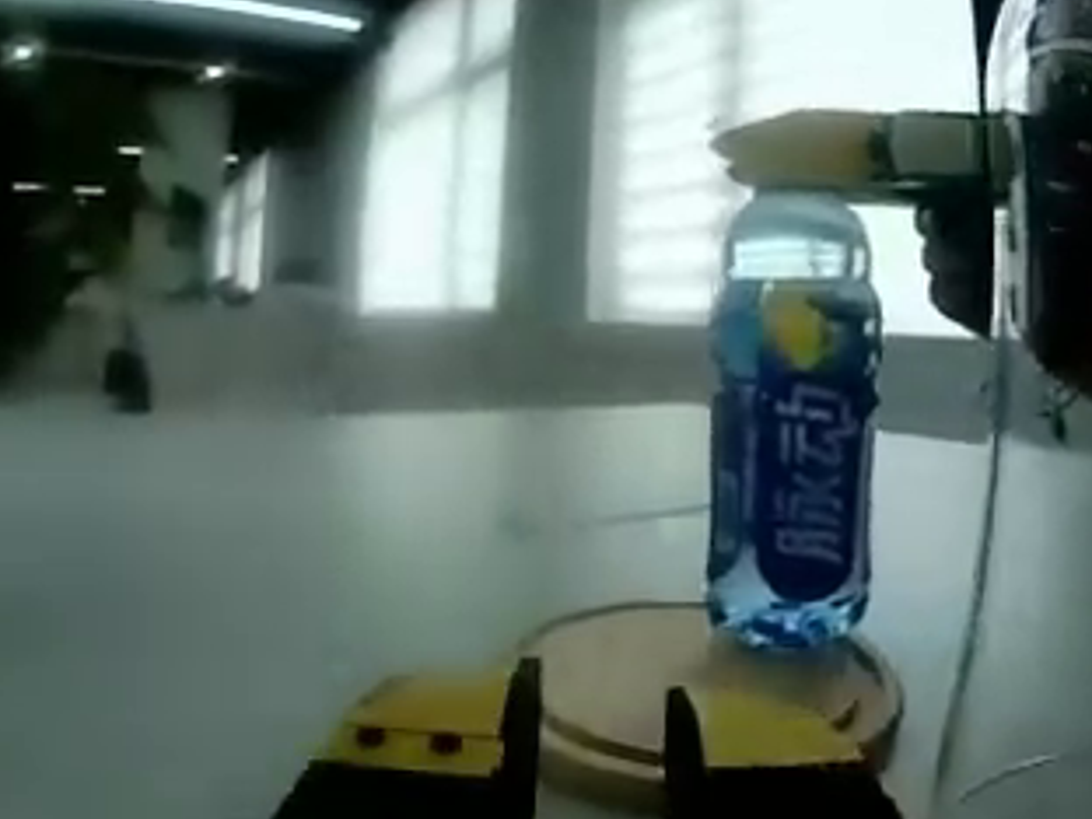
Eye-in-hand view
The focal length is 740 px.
(1) What's the bottle's width? Answer in millimetres. No need to be exact.
Solution: I'd estimate 61mm.
(2) Guess how far the bottle is from the lens. Answer in millimetres. No need to be exact.
Solution: Somewhere near 268mm.
